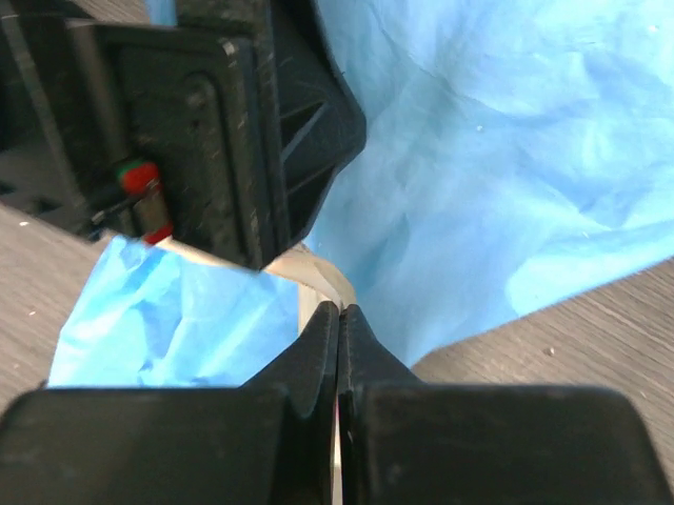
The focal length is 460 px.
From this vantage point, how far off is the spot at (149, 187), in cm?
10.3 cm.

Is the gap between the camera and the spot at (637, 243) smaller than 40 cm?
Yes.

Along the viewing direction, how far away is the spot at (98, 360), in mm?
197 mm.

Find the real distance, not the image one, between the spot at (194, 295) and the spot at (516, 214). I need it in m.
0.137 m.

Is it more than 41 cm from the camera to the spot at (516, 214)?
No.

